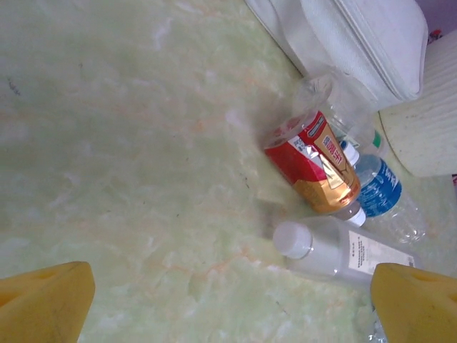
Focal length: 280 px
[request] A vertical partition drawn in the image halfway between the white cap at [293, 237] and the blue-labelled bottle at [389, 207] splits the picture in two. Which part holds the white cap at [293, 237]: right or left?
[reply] Left
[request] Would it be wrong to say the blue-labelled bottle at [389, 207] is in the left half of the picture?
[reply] Yes
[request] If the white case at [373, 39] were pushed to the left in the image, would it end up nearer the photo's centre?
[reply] Yes
